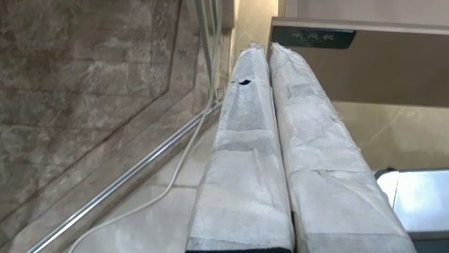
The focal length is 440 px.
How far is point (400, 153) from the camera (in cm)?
78.6
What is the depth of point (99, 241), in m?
0.73
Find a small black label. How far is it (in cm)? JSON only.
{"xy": [290, 35], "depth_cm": 46.0}
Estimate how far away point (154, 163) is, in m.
0.76
